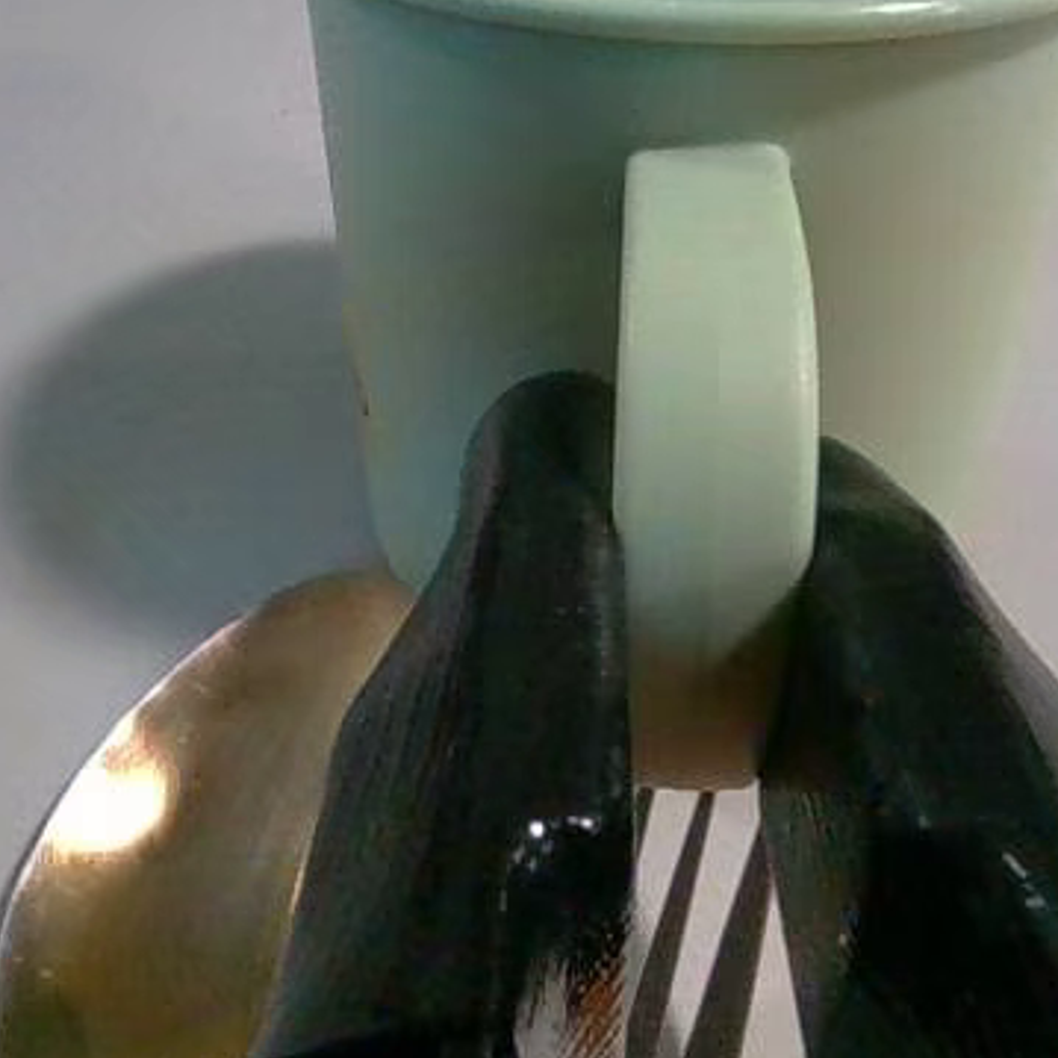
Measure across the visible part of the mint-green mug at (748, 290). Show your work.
Real size ≈ 8.3 cm
Edge pixels: (329, 158), (1001, 370)
Apparent size = √((1001 - 329)² + (370 - 158)²) = 705 px
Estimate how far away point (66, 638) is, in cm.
14.5
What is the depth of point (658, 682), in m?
0.073
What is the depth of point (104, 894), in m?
0.119
